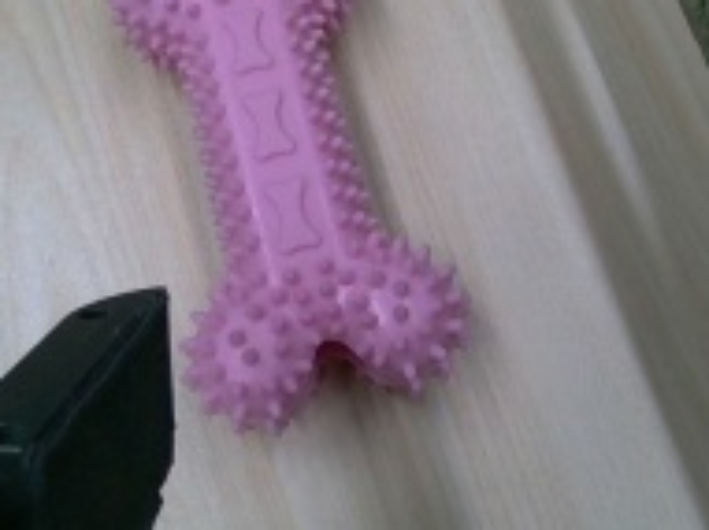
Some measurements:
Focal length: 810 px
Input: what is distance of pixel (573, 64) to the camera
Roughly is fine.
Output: About 0.20 m
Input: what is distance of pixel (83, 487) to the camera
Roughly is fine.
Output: About 0.07 m
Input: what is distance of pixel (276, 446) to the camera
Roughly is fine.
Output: About 0.18 m
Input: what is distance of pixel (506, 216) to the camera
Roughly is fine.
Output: About 0.19 m
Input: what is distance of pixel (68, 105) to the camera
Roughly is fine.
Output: About 0.20 m
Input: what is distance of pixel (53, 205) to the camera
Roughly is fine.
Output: About 0.19 m
